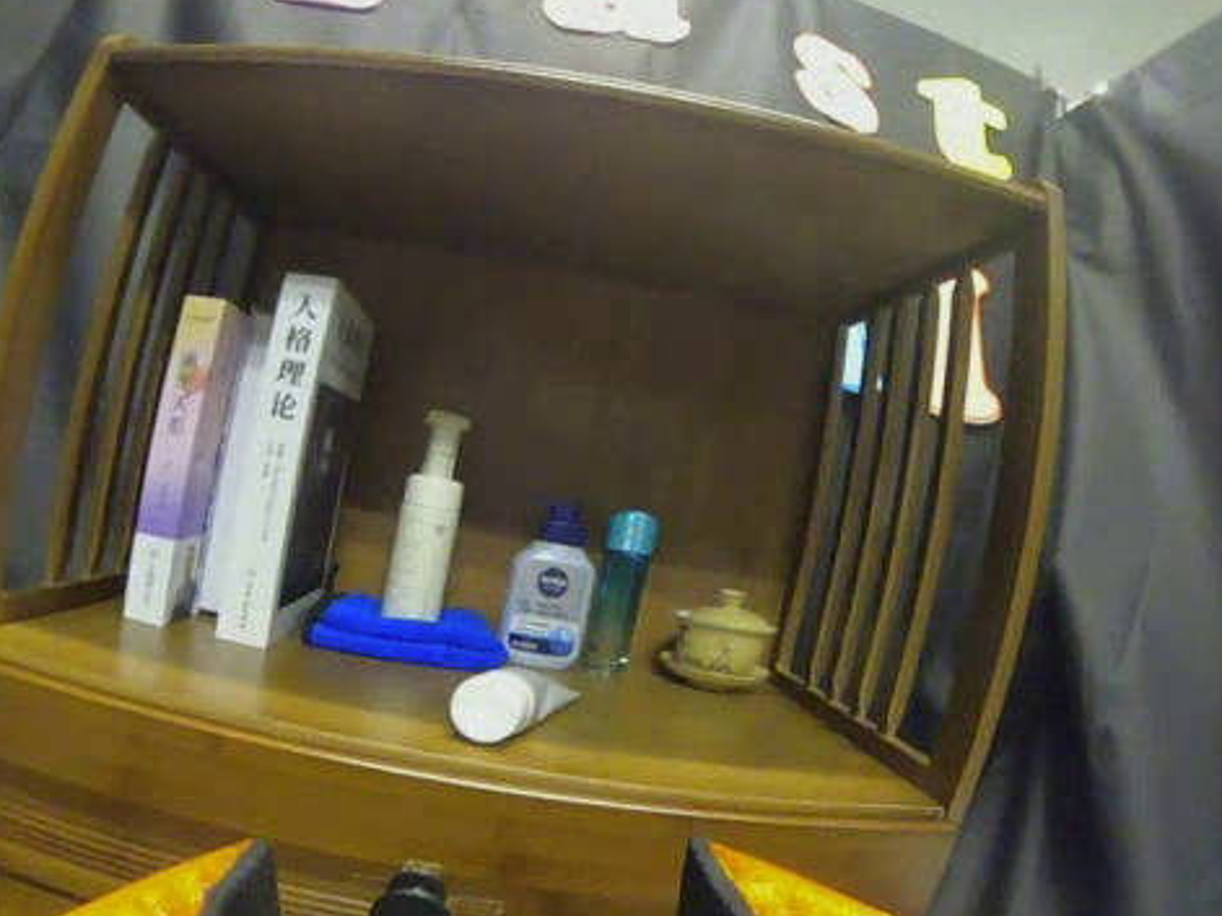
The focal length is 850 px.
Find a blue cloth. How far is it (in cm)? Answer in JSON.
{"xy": [434, 644], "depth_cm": 56.6}
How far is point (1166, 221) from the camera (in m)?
1.05
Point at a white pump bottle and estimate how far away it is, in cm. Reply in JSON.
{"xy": [434, 494], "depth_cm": 62.4}
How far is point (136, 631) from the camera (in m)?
0.49
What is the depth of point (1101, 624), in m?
0.93
